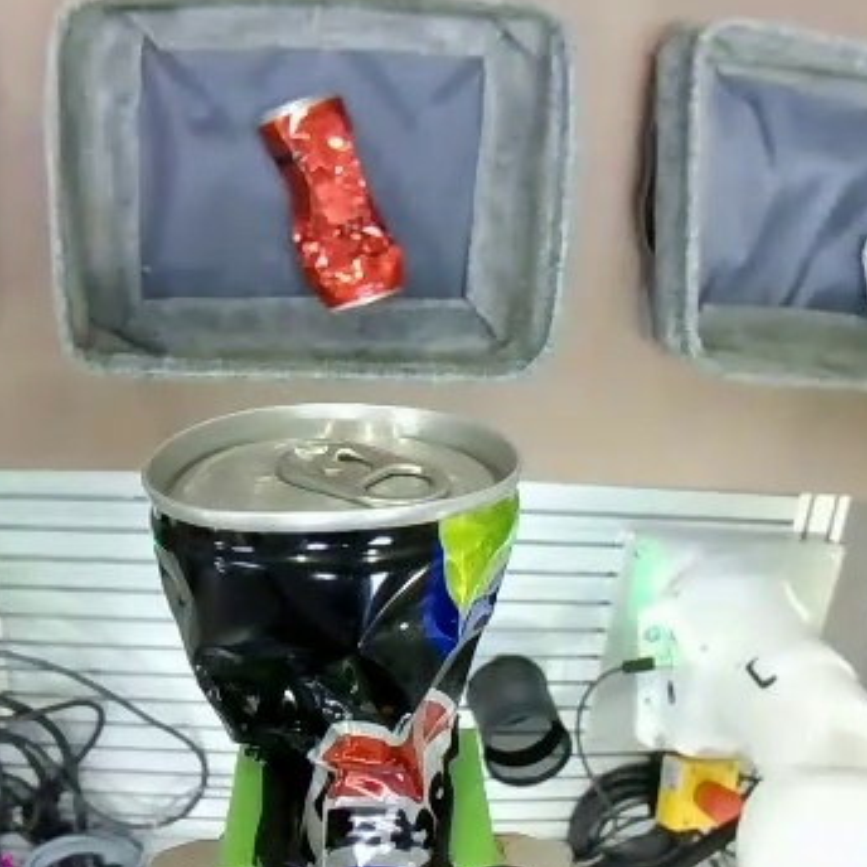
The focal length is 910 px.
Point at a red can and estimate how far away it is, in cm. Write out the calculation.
Location: (354, 263)
Endpoints: (293, 217), (366, 188)
Size in the image = √((366 - 293)² + (217 - 188)²) = 79 px
True size ≈ 4.5 cm
Distance from the camera = focal length · true size / size in the image = 910 · 4.5 / 79 = 51.8 cm
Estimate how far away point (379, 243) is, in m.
0.512
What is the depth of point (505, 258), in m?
0.537
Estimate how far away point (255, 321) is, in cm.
56.8
